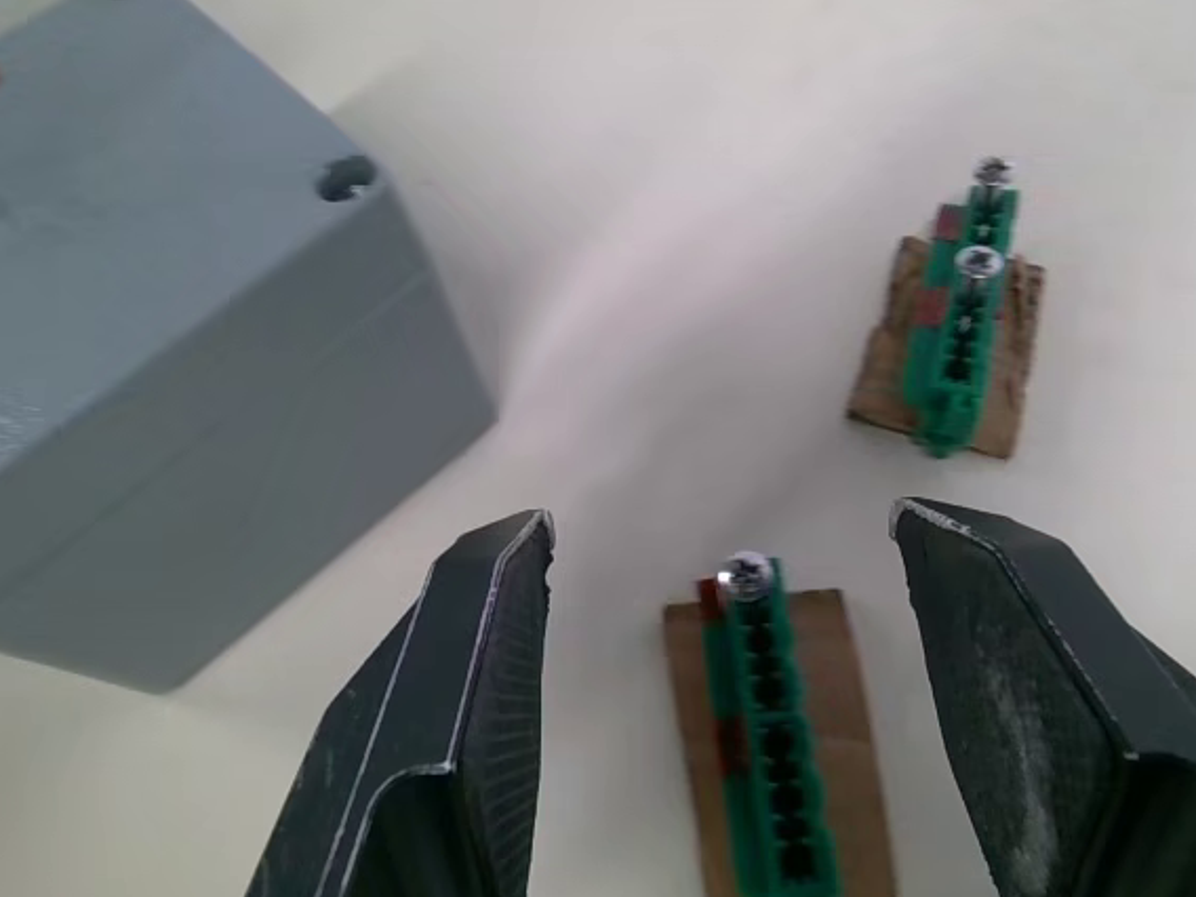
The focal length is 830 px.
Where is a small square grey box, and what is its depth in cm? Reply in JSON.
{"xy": [215, 361], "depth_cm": 9.4}
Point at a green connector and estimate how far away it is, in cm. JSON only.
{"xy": [771, 782], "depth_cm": 10.3}
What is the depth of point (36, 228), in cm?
9.9
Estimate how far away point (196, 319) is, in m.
0.091
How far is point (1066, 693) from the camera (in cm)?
6.3
